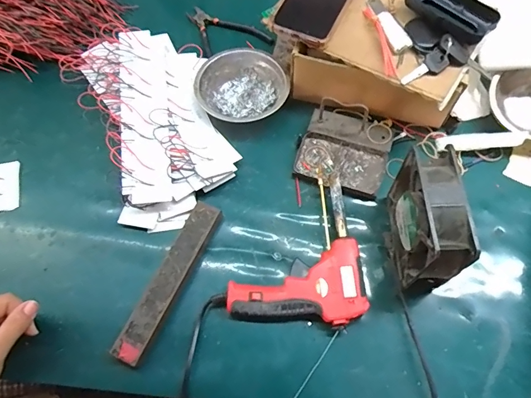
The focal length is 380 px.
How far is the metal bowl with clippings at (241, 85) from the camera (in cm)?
54.3
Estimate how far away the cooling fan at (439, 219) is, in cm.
40.6
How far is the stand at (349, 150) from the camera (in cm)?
49.0
